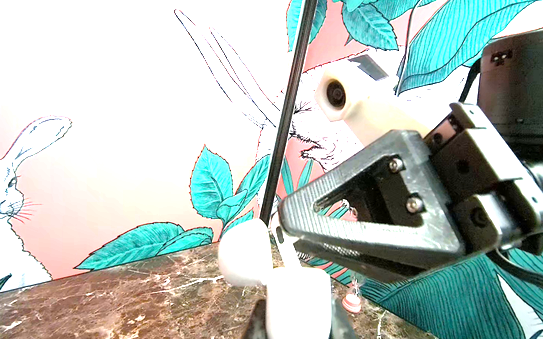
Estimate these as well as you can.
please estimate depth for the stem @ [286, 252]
approx. 4.5 in
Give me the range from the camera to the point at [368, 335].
approx. 20.3 in
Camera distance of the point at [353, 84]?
approx. 6.5 in
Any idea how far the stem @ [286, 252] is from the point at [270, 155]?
approx. 32.8 in
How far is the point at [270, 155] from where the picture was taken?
approx. 37.1 in
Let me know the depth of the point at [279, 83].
approx. 35.2 in
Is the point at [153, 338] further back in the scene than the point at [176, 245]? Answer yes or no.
no
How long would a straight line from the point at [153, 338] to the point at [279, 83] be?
approx. 29.3 in
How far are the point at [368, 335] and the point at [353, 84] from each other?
approx. 21.1 in
